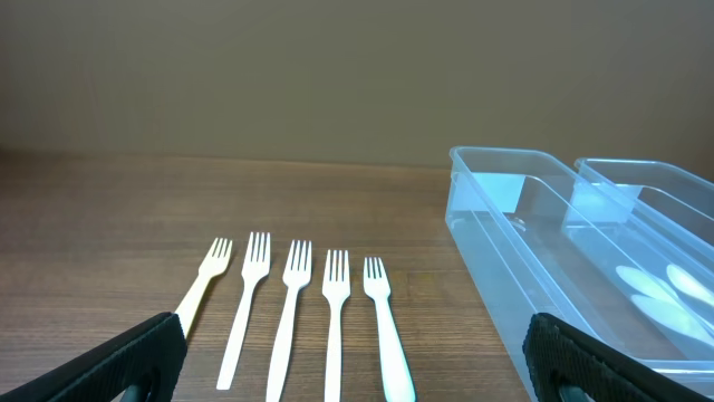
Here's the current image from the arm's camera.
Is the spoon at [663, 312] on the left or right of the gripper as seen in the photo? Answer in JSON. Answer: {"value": "right"}
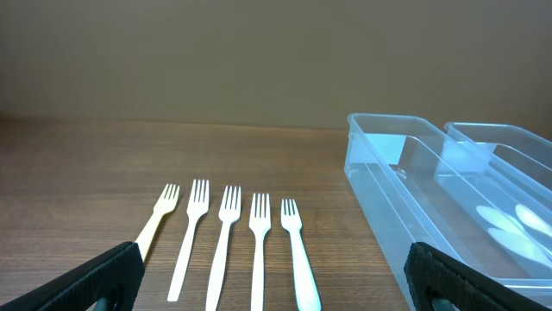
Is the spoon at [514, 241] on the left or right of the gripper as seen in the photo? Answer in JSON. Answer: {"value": "right"}
